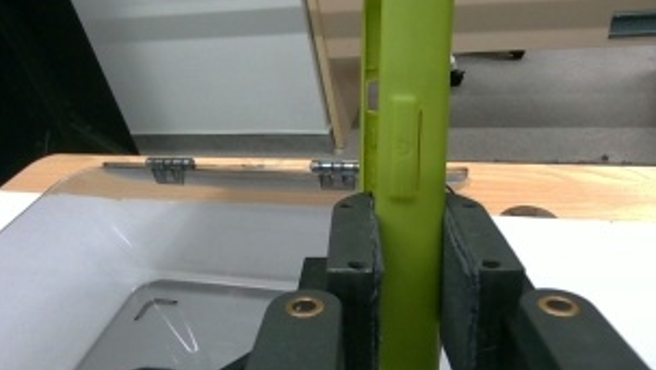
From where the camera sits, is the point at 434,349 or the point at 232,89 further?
the point at 232,89

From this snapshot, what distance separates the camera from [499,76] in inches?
72.80

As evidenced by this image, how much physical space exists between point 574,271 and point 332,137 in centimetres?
131.3

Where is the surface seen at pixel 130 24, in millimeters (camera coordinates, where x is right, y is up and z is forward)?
(-596, 487, 1500)

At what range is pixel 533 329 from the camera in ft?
0.210

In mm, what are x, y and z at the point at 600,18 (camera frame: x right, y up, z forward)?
(702, 429, 1168)

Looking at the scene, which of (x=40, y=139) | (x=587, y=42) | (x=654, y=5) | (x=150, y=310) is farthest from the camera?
(x=40, y=139)

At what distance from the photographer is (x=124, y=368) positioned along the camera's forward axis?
29.0 centimetres

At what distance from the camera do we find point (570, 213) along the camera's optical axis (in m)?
0.355

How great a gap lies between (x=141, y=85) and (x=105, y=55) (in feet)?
0.454

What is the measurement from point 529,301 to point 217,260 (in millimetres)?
288

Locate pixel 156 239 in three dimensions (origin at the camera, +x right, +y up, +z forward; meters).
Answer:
(-0.116, -0.037, 0.330)

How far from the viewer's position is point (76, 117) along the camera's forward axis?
1543 millimetres

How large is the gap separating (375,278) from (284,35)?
1.402 metres

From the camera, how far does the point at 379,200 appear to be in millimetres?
91

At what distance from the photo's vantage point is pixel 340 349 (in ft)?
0.205

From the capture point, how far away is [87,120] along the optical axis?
61.69 inches

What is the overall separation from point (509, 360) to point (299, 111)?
1.500 m

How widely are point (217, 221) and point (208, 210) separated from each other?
0.40 inches

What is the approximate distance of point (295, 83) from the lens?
148.5 cm

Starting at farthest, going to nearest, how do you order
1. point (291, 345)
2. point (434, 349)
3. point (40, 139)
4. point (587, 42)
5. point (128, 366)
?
point (40, 139), point (587, 42), point (128, 366), point (434, 349), point (291, 345)

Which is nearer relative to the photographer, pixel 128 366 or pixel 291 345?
pixel 291 345

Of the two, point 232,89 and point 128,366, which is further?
point 232,89
